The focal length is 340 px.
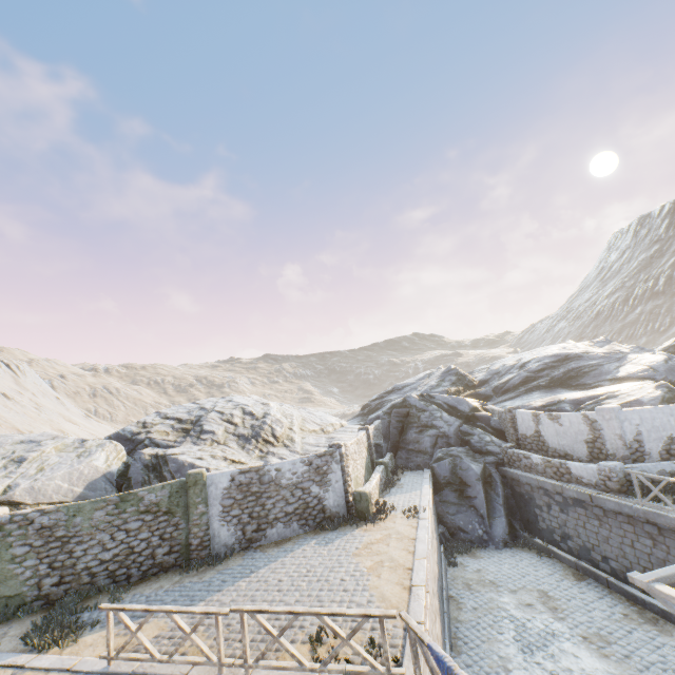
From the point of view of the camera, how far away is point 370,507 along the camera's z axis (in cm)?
1428

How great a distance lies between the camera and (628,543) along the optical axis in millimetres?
12273

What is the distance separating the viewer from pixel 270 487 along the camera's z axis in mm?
13805

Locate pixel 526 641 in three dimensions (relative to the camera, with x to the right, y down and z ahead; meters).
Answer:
(6.07, 9.76, 10.83)

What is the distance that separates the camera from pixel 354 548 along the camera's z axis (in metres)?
11.7

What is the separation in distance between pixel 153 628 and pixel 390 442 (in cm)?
1759

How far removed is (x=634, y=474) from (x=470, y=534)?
28.5 feet

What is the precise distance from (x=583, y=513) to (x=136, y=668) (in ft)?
53.0

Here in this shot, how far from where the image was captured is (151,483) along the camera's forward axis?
48.0 feet

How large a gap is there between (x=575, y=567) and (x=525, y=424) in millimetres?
6623

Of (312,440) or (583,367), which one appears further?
(583,367)

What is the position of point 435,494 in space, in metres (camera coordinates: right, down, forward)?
(5.72, 9.19, 19.80)

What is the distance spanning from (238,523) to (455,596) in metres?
9.19

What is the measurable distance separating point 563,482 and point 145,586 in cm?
1724

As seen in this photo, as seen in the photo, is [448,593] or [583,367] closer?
[448,593]

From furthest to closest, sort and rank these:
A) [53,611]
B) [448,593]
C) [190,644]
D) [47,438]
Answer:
1. [47,438]
2. [448,593]
3. [53,611]
4. [190,644]

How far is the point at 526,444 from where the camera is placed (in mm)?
18734

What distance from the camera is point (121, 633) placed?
29.0 ft

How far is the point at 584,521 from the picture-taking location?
46.1 feet

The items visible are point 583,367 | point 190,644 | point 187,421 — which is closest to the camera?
point 190,644

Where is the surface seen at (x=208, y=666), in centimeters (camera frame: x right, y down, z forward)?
(-274, 696, 715)

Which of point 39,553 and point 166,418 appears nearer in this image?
point 39,553

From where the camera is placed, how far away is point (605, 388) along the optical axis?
75.5ft
